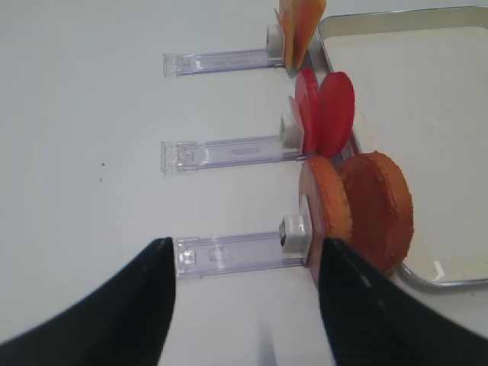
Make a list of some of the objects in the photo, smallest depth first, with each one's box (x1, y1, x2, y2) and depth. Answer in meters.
brown round disc: [299, 156, 352, 282], 0.256 m
brown round disc: [339, 152, 413, 274], 0.265 m
clear plastic rail: [175, 232, 303, 279], 0.330 m
red round disc: [295, 68, 319, 155], 0.341 m
red round disc: [317, 72, 355, 158], 0.343 m
clear plastic rail: [161, 136, 307, 175], 0.395 m
white tray: [319, 7, 488, 286], 0.453 m
clear plastic rail: [163, 49, 284, 78], 0.485 m

